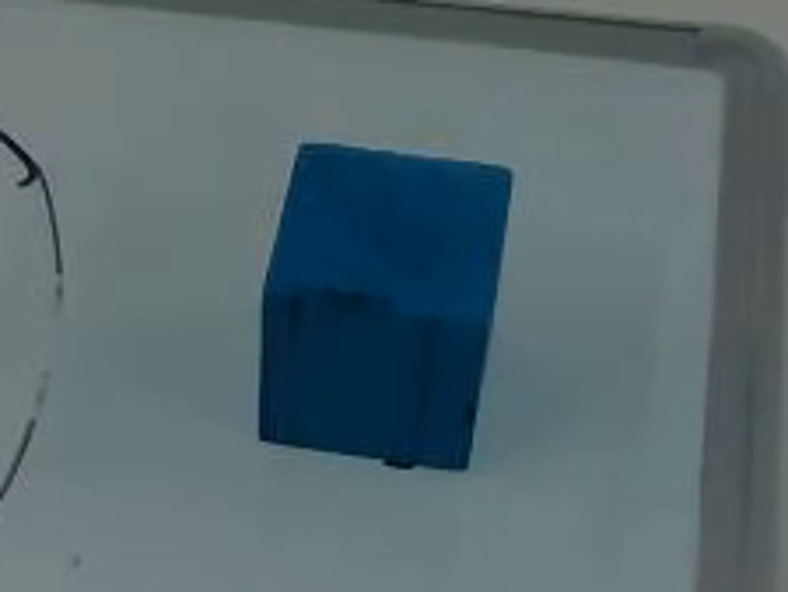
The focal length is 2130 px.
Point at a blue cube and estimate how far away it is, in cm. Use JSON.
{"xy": [390, 236], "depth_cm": 46.7}
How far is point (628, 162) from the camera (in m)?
0.563
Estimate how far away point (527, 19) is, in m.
0.602
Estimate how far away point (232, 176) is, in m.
0.558
